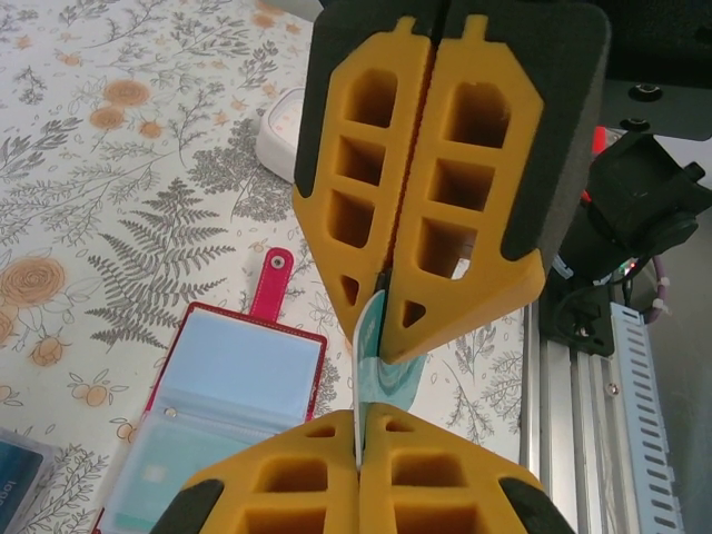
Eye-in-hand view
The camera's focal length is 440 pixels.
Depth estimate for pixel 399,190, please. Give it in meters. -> 0.084 m
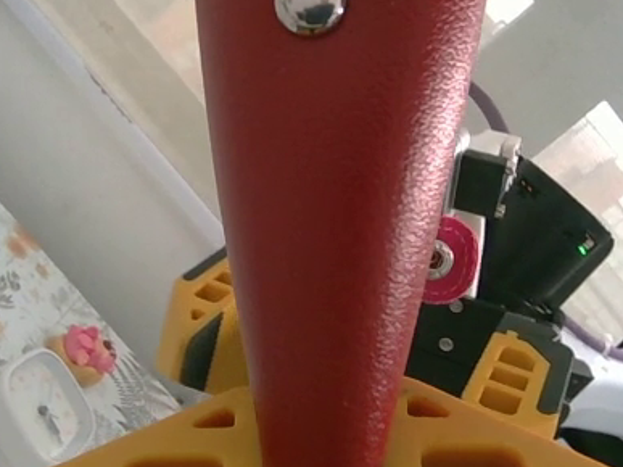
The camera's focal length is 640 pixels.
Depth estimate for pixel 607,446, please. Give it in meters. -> 0.514 m
